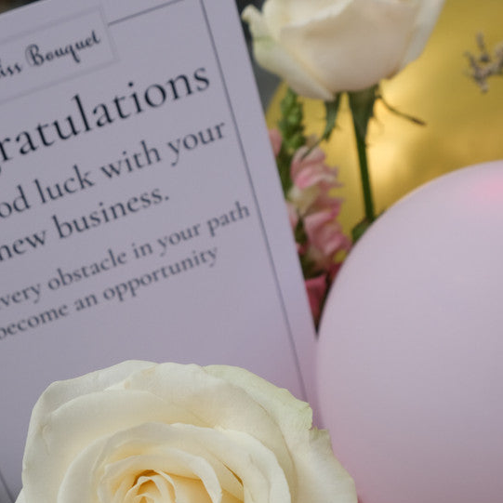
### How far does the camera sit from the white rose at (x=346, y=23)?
17.7 inches

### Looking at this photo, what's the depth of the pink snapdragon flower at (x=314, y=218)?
18.5 inches

